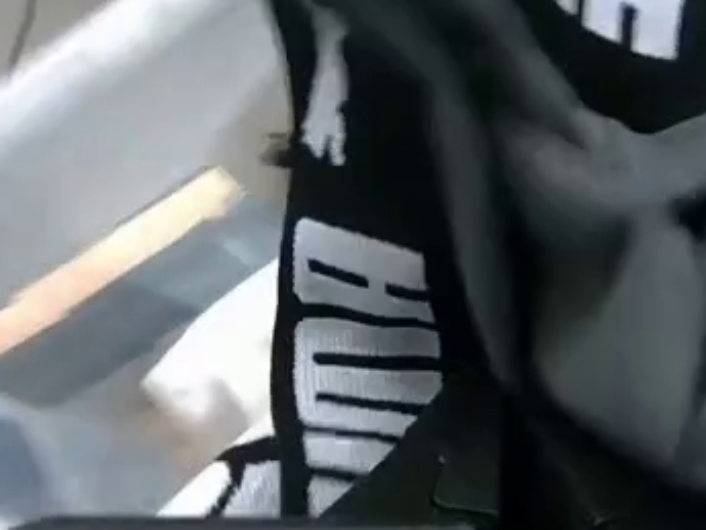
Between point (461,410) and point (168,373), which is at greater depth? point (168,373)
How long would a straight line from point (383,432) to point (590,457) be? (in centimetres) around 5 cm
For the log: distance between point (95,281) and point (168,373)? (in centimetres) around 4 cm
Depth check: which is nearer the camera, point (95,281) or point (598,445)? point (598,445)
